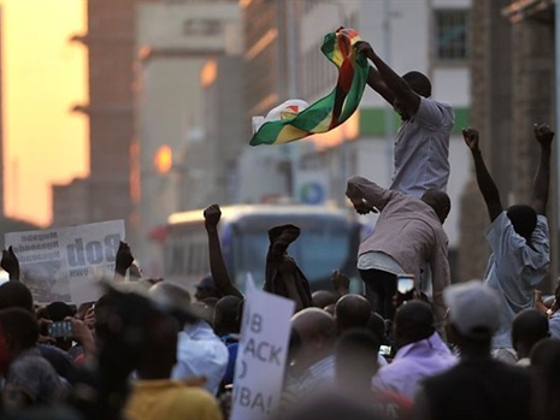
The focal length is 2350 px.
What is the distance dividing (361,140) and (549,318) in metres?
64.7

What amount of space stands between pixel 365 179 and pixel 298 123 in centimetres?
133

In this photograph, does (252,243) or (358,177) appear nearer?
(358,177)

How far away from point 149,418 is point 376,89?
520 centimetres

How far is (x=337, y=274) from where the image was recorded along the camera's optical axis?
15.3m

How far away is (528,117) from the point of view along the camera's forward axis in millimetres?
48154

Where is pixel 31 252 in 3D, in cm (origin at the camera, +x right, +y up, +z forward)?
(-163, -28, 1548)

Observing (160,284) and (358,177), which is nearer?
(160,284)

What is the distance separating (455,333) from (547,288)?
33017 millimetres

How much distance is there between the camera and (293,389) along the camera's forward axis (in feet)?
32.2

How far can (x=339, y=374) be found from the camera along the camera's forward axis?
933 centimetres

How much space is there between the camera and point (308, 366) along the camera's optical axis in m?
9.90

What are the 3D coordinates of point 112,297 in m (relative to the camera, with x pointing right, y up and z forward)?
(-0.57, -0.30, 7.97)

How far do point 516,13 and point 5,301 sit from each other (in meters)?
35.5

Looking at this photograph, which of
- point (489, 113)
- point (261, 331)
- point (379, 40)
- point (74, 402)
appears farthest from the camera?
point (379, 40)

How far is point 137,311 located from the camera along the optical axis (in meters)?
7.90

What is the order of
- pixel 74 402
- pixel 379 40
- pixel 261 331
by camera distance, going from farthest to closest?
pixel 379 40, pixel 261 331, pixel 74 402

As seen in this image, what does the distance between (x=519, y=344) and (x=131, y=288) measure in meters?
2.49

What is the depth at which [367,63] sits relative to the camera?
13.6m

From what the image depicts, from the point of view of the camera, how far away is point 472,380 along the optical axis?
8148 millimetres

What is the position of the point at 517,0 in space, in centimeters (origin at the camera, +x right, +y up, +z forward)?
(488, 431, 4831)

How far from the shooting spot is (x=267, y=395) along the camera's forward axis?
31.2ft

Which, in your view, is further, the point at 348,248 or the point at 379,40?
the point at 379,40
